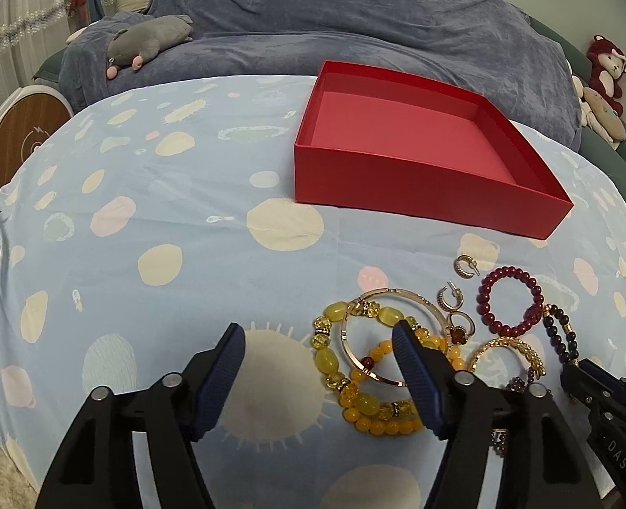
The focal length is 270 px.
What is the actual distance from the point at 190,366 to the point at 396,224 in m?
0.161

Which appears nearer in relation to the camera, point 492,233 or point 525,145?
point 492,233

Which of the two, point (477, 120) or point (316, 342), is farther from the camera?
point (477, 120)

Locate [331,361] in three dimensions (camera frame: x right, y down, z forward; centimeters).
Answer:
(0.9, 5.3, 12.7)

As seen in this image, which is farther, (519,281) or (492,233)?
(492,233)

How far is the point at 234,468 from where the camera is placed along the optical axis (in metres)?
0.096

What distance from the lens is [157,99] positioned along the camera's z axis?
0.339m

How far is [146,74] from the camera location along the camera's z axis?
0.669 m

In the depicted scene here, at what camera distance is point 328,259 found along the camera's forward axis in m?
0.169

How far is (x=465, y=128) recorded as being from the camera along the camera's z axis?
0.306 metres

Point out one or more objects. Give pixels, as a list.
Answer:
- gold bangle (387, 337)
- yellow bead bracelets (360, 390)

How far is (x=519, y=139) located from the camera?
22.5 cm

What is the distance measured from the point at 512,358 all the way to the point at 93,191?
37.9cm

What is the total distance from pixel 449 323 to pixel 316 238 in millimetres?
100

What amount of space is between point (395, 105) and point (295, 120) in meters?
0.151

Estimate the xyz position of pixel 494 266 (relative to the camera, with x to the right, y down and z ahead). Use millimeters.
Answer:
(136, 9, 171)

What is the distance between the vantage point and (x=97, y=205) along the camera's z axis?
191mm

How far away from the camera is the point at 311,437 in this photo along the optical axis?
4.29 inches
